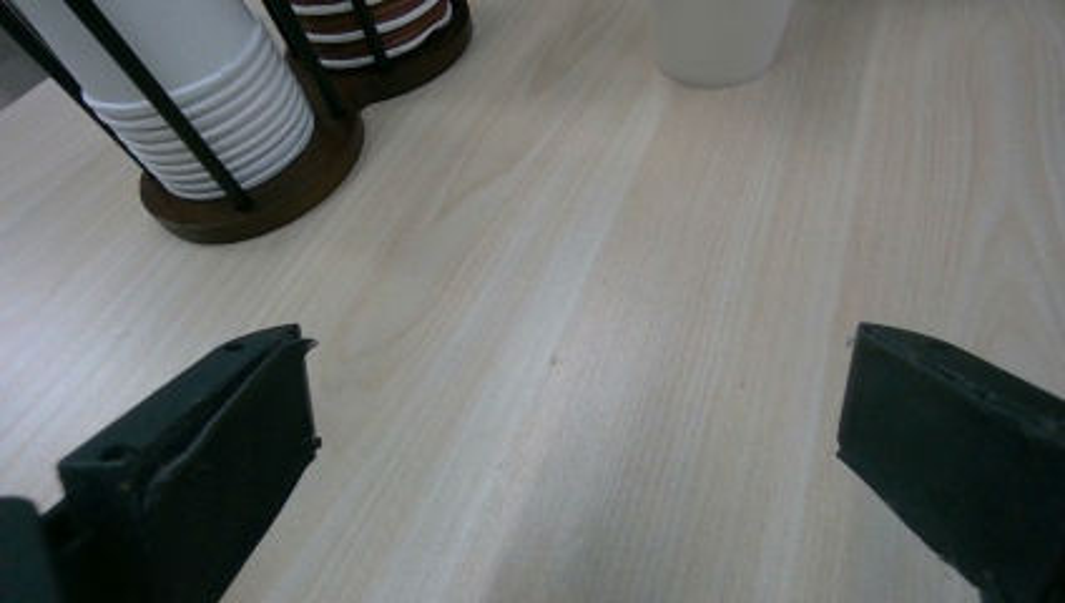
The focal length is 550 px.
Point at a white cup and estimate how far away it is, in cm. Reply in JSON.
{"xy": [714, 33], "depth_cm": 22.5}
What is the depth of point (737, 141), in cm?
22.6
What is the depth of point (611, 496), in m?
0.151
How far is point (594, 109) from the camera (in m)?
0.252
